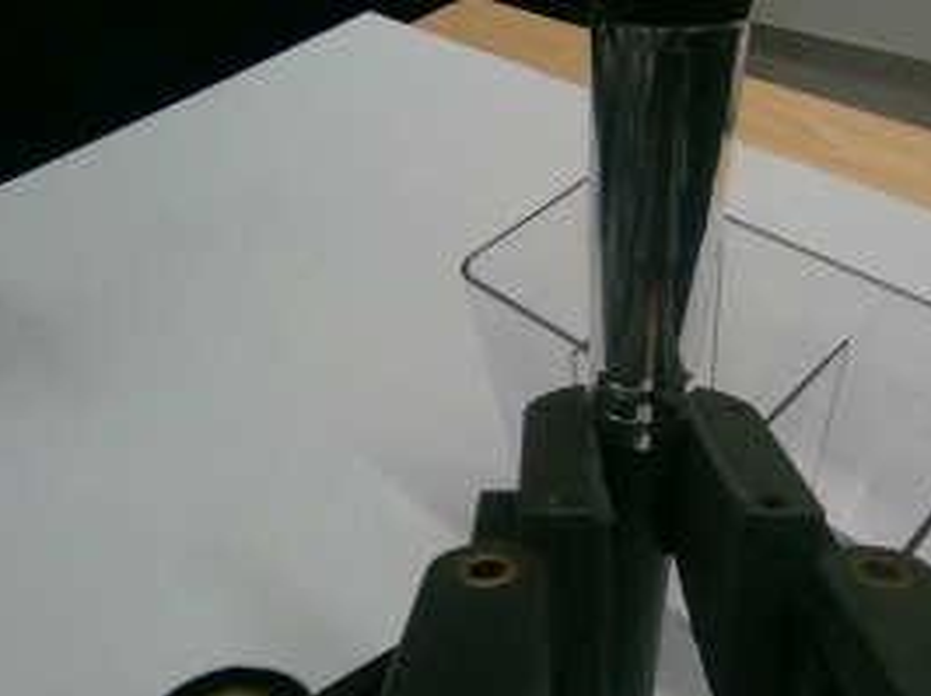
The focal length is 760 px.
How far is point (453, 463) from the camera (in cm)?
28.9
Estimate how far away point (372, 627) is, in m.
0.25
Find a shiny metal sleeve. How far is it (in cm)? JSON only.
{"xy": [670, 68], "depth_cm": 7.1}
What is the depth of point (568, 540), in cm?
7.7
